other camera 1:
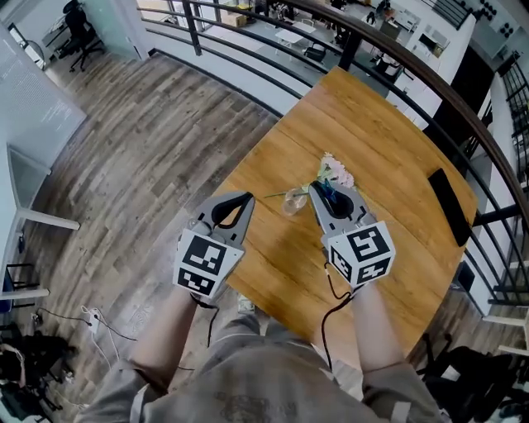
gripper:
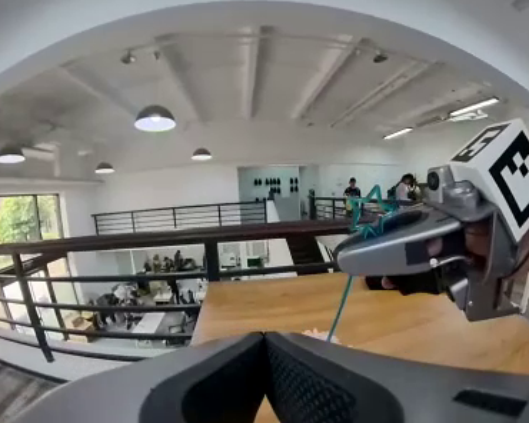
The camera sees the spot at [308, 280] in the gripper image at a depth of three feet.
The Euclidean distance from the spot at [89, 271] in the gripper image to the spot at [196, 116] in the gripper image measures seventeen feet.
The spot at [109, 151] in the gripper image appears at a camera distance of eighteen feet.
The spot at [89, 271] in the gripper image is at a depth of seventeen feet.
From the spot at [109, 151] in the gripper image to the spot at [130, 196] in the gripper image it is five feet.
